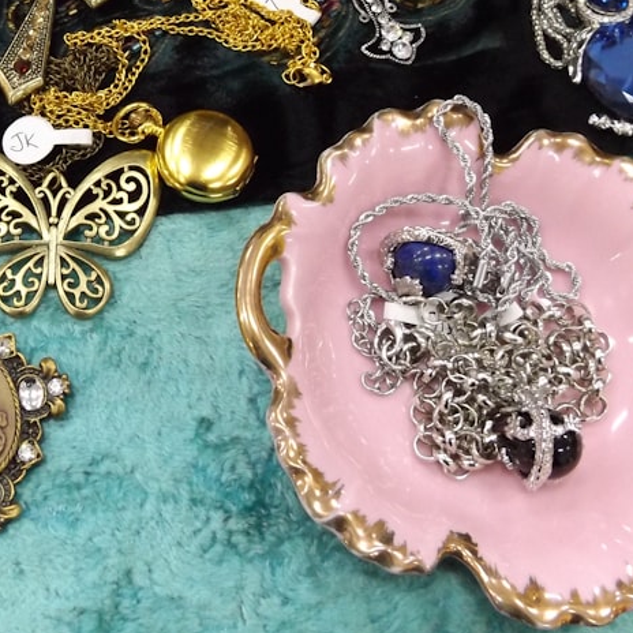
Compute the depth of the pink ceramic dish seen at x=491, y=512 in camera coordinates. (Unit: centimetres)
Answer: About 37.9 centimetres from the camera.
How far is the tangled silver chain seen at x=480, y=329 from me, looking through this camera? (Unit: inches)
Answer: Approximately 15.7 inches.
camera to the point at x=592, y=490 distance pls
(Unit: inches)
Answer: Depth: 14.8 inches.
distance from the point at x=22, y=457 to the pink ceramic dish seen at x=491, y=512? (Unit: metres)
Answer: roughly 0.140 metres
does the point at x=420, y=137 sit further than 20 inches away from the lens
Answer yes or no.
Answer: No.
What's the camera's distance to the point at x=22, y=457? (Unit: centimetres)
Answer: I'd estimate 40.1 centimetres.
